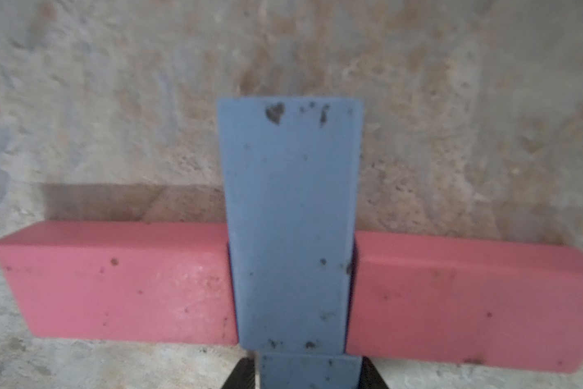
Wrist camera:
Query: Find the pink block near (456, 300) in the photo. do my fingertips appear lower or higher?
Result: lower
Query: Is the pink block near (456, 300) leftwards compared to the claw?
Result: nope
